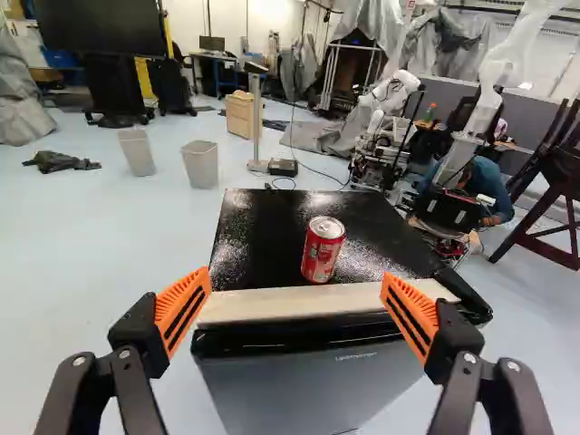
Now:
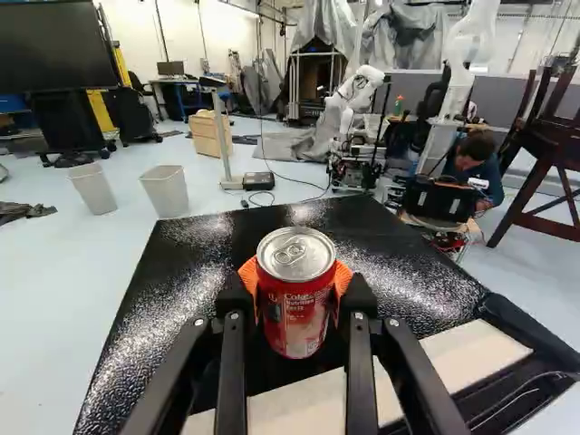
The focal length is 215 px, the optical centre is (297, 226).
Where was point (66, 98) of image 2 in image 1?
[116, 62]
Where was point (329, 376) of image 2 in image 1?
[336, 288]
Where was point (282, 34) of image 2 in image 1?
[325, 21]
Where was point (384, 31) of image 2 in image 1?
[429, 35]
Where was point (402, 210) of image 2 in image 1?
[412, 214]
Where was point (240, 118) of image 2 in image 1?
[271, 101]
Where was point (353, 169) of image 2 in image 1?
[374, 168]
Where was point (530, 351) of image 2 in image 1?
[459, 300]
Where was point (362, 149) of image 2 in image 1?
[386, 150]
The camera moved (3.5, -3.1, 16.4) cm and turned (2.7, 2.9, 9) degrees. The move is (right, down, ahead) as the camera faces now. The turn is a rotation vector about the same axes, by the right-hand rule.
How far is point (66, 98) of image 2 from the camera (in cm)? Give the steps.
Same point in image 1: (116, 62)
Lens distortion: too large to triangulate
Depth by eye ≈ 258.9 cm
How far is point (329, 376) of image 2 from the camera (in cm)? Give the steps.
Same point in image 1: (336, 288)
Lens distortion: small
With the camera's turn undone = (336, 288) rotated by (-2.7, -2.9, -9) degrees = (335, 292)
Disparity in y = 292 - 376 = -84 px
Pixels from centre = 292 - 226 = 66 px
Depth = (focal length · move down - pixels from centre · move ahead) / disparity = (215 · (-3.1) - 66 · 16.4) / (-84) = (-666.5 - 1082.4) / (-84) = -1748.9 / (-84) = 20.8 cm
